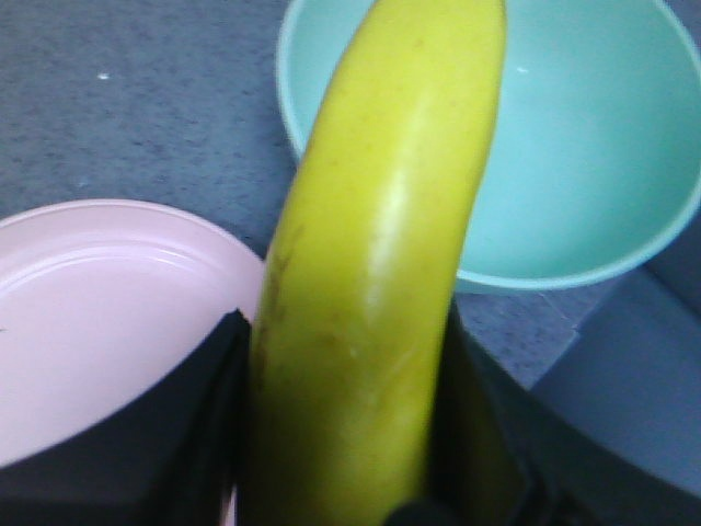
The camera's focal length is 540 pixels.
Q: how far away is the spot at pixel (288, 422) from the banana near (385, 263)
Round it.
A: Around 3 cm.
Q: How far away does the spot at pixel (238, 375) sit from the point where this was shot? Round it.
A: Around 10 cm.
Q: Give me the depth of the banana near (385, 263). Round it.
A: Around 9 cm.
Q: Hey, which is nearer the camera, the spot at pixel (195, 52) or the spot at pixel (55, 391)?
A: The spot at pixel (55, 391).
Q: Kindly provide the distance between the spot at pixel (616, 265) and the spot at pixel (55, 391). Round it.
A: Around 24 cm.
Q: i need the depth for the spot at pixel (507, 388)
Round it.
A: Around 9 cm.
